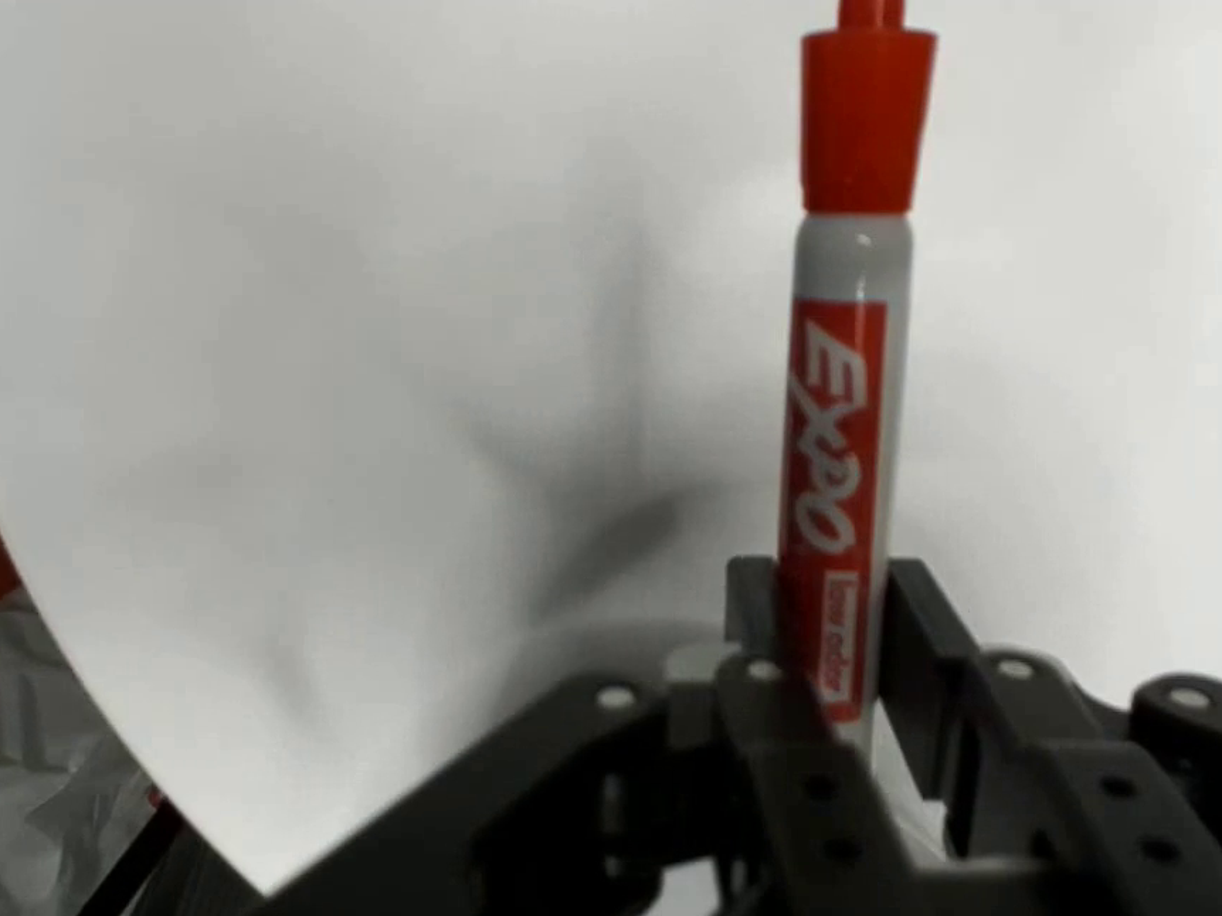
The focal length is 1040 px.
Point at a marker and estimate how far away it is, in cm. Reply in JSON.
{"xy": [871, 58], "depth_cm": 12.9}
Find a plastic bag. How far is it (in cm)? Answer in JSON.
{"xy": [7, 784], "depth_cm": 83.2}
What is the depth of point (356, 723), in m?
0.31
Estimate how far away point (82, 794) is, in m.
0.90
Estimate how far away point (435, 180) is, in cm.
26.5
